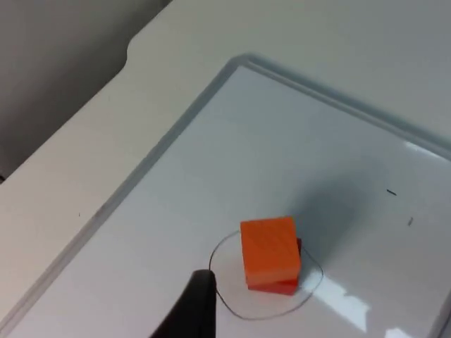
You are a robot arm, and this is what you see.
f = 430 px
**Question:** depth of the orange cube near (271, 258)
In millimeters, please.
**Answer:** 378 millimeters

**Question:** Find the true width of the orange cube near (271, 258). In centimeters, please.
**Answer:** 4.8 centimeters

